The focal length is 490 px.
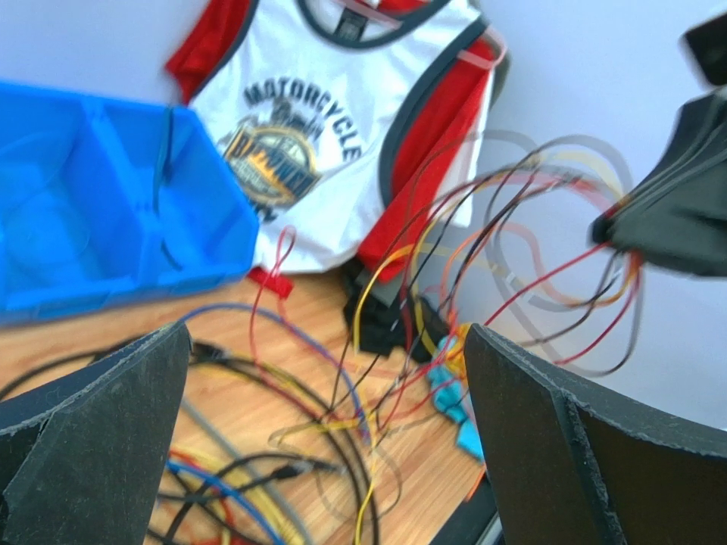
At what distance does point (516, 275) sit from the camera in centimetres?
77.9

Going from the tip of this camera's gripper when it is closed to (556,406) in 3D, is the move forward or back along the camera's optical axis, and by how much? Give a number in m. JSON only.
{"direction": "back", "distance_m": 0.056}

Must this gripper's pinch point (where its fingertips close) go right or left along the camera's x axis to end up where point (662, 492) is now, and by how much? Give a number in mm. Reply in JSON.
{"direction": "right", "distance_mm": 49}

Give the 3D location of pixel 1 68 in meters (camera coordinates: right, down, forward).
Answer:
(-0.441, -0.249, 0.564)

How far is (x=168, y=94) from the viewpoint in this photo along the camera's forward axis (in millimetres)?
765

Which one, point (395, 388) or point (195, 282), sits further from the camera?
point (395, 388)

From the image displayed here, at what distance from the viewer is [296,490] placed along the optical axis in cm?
46.4

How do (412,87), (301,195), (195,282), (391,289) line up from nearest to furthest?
(195,282) < (412,87) < (301,195) < (391,289)

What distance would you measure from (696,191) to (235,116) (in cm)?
64.3

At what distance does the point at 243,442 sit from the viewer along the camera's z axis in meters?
0.479

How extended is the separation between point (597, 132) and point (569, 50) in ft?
0.390

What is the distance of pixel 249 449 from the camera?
0.476 metres

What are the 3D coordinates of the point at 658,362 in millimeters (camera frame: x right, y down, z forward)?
(403, 124, 699)

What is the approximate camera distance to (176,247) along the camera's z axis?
65.4 cm

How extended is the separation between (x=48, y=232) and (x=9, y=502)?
1.892ft

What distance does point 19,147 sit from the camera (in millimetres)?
546

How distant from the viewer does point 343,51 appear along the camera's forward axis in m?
0.677

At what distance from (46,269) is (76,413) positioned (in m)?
0.525

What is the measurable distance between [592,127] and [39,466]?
75.3cm

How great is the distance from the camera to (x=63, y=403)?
8.0 centimetres

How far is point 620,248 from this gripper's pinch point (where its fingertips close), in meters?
0.167

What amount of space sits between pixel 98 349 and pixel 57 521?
1.533 ft

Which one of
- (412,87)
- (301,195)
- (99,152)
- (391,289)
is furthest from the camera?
(391,289)

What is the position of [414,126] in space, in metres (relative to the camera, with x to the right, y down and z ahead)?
(0.068, -0.200, 0.678)

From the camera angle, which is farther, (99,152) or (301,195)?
(301,195)

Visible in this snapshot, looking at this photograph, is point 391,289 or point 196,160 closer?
point 196,160

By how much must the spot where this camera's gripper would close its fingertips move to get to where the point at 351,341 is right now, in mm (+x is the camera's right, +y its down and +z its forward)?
(-8, 78, 558)
